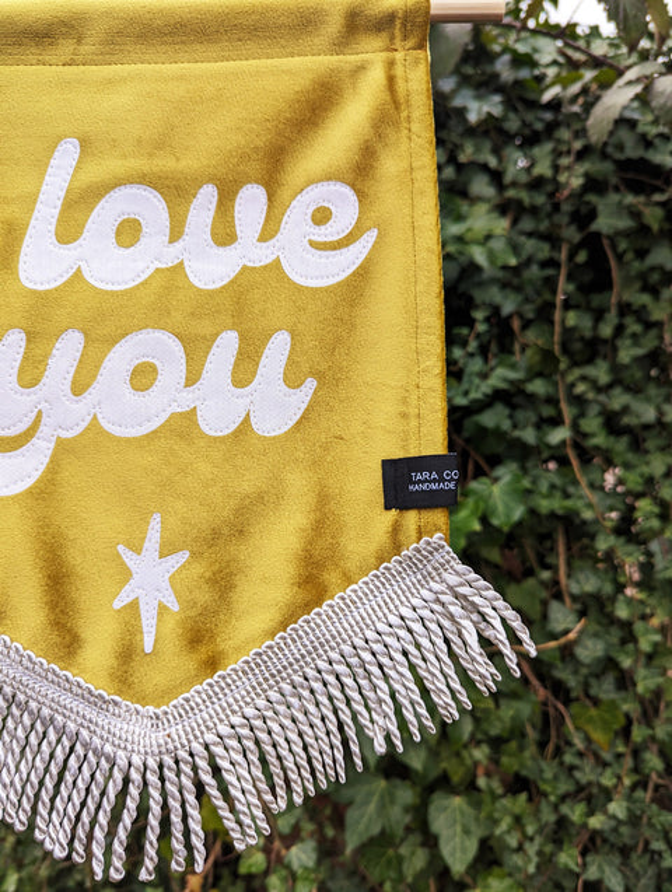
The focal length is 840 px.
From where the picture was taken, the white star applique is about 39.1 cm away.
When the ivy leaf at x=454, y=829 and the black woven label are compared by camera distance, the farther is the ivy leaf.
In this photo, of pixel x=37, y=563 and pixel x=527, y=485, the one closer to the camera is pixel x=37, y=563.
Pixel x=636, y=374 is at a depth of 57.6 cm.
